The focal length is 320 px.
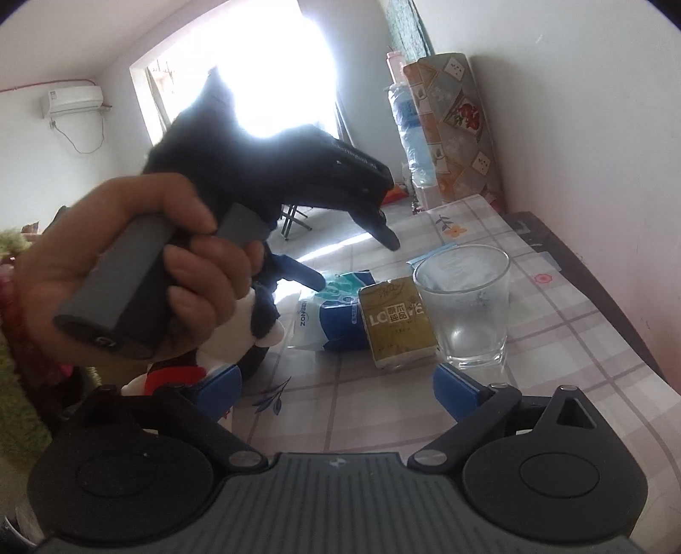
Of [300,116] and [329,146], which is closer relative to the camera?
[329,146]

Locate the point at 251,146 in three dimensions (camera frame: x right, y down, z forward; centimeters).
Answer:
(-4.8, -7.8, 15.6)

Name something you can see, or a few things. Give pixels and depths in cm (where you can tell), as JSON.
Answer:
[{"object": "tissue bag", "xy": [330, 320], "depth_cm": 29.3}, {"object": "clear drinking glass", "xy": [464, 307]}, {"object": "doll", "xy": [238, 341], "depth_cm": 26.7}]

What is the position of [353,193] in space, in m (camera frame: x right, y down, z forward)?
(0.008, -0.058, 0.185)

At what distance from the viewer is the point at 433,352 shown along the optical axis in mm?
249

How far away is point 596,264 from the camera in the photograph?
43.3 centimetres

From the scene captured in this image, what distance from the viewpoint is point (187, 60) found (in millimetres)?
2817

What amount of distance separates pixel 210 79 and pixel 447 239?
1.240 ft

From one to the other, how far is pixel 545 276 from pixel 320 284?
0.771 ft

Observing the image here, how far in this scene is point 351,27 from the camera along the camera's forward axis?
6.362 ft

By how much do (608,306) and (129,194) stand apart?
0.35 m

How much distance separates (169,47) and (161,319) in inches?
145.54

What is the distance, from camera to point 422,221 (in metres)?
0.51

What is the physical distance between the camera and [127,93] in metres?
2.30

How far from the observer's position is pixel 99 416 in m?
0.06

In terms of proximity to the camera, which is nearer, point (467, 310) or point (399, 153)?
point (467, 310)

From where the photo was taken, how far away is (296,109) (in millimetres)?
3295

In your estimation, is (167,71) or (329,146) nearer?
(329,146)
